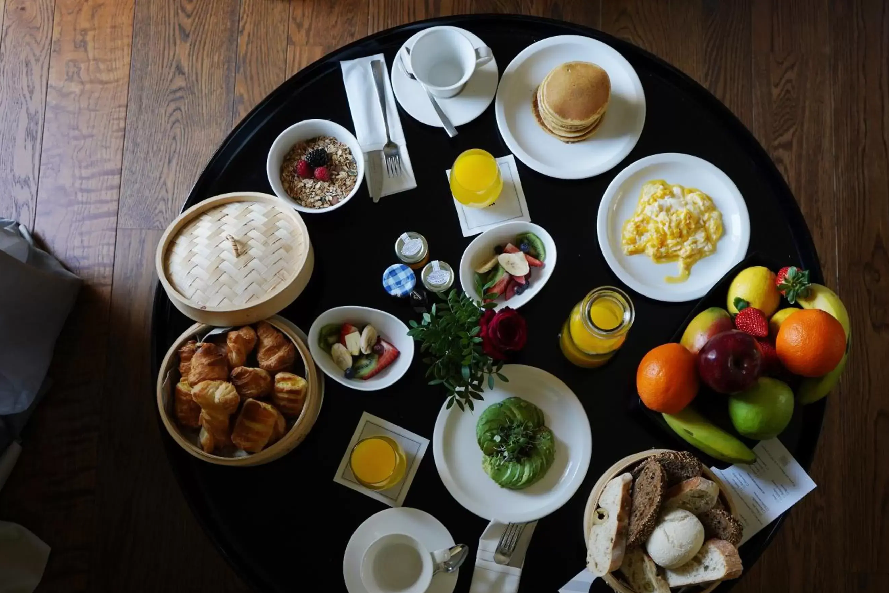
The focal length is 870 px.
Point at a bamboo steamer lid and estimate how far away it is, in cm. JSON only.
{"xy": [235, 259], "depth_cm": 118.1}
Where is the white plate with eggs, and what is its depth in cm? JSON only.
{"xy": [645, 265], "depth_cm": 129.6}
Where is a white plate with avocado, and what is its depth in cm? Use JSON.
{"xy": [540, 486], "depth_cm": 122.9}
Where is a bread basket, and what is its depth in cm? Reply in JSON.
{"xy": [274, 448], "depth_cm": 116.1}
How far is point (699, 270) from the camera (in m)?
1.294
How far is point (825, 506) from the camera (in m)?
1.717
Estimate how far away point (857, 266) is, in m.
1.794
